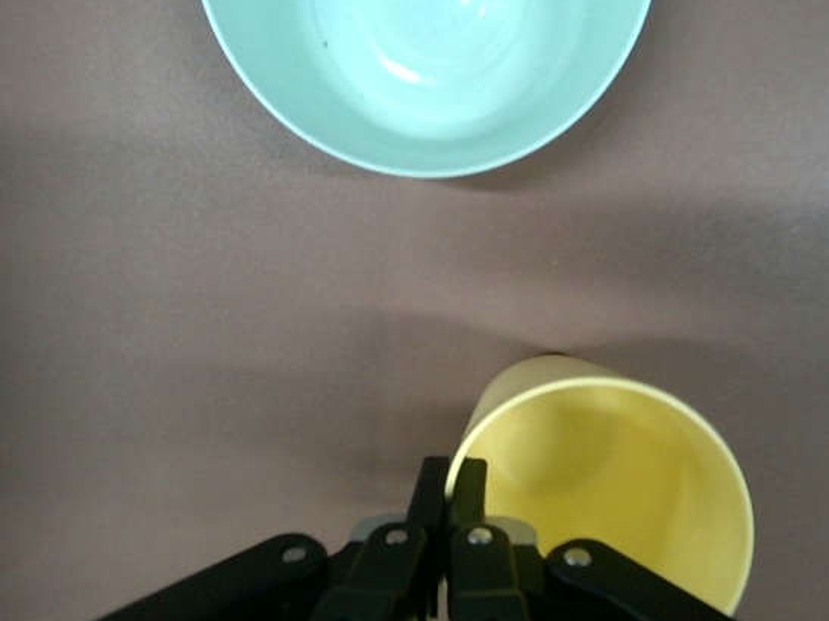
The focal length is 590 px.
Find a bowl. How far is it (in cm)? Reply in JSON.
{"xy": [422, 50], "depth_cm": 19.4}
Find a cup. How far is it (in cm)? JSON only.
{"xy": [594, 453], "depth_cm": 21.6}
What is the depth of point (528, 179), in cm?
20.3
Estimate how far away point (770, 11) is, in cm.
19.2
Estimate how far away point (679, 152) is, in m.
0.201
